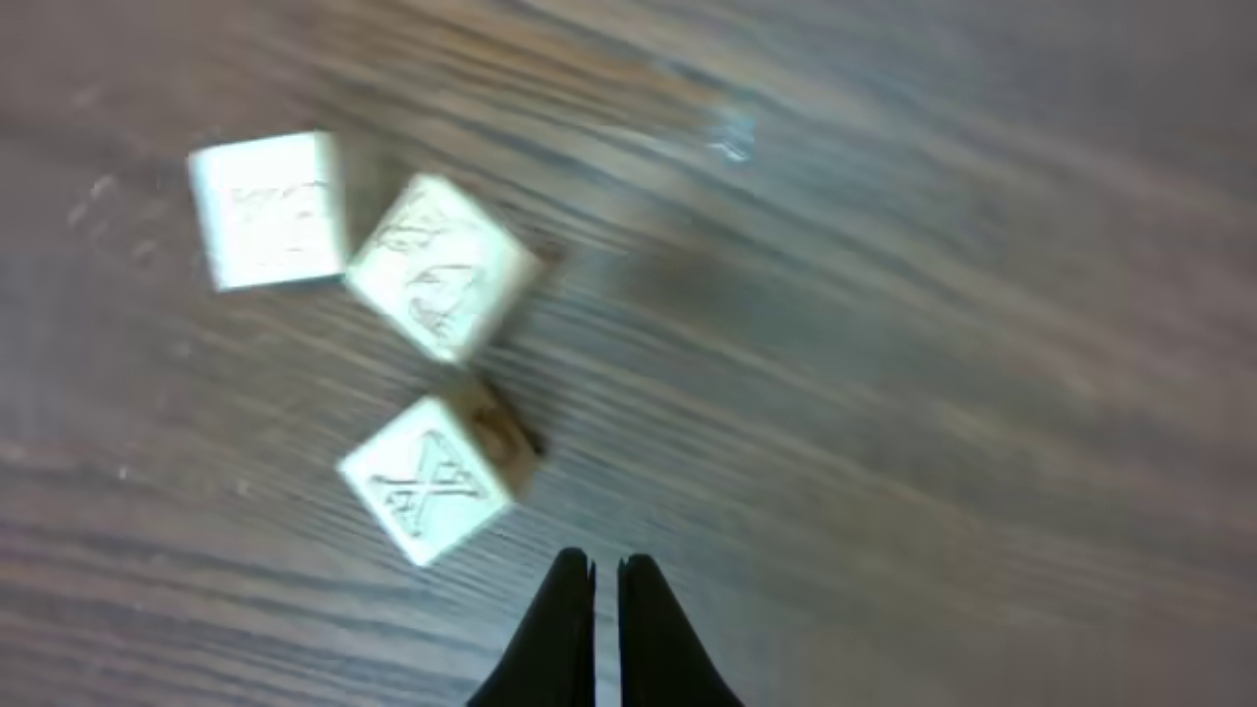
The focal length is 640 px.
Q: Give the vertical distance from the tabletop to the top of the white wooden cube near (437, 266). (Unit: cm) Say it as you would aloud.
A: Three centimetres.
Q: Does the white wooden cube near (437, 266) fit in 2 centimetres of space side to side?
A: No.
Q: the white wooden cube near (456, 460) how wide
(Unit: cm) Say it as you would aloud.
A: Four centimetres.
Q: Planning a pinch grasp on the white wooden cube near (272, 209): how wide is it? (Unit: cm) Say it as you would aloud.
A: Three centimetres.
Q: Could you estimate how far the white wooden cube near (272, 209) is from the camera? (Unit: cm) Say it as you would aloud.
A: Fourteen centimetres.
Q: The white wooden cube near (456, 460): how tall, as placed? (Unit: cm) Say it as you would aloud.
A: Three centimetres.
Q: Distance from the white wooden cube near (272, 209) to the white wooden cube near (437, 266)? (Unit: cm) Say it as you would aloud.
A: Four centimetres.
